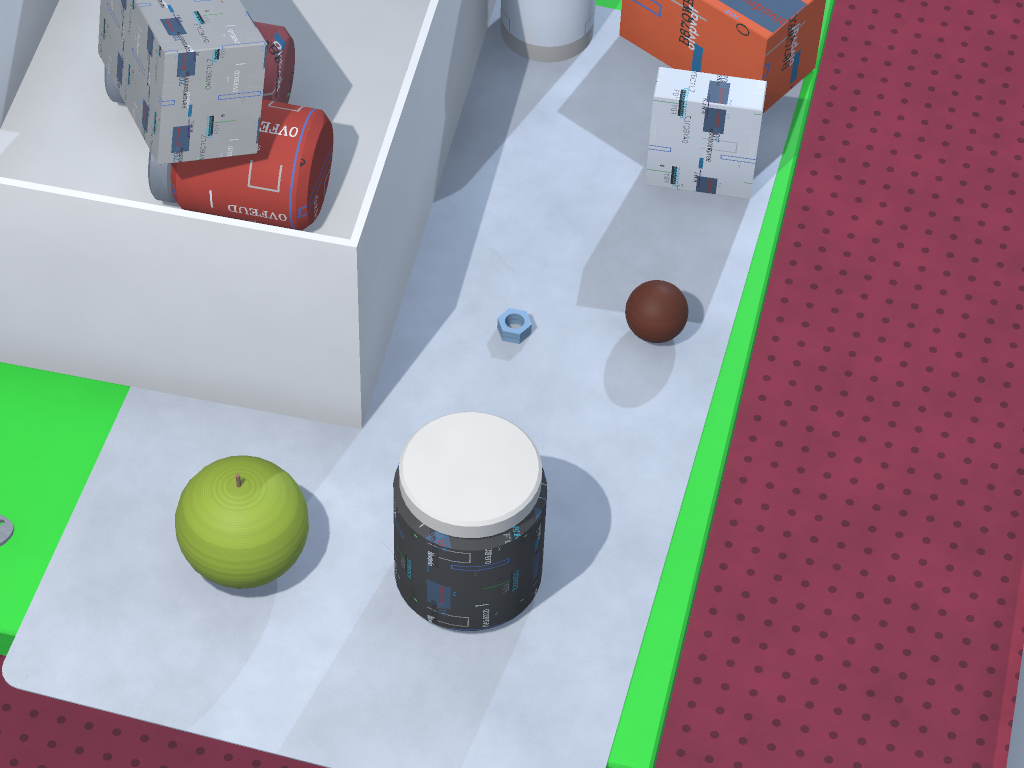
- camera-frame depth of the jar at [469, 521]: 5 feet
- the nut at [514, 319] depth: 6 feet
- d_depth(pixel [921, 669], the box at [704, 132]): 2 feet
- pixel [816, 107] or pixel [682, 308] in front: pixel [682, 308]
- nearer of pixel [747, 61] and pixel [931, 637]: pixel [747, 61]
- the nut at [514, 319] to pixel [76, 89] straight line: 1 foot
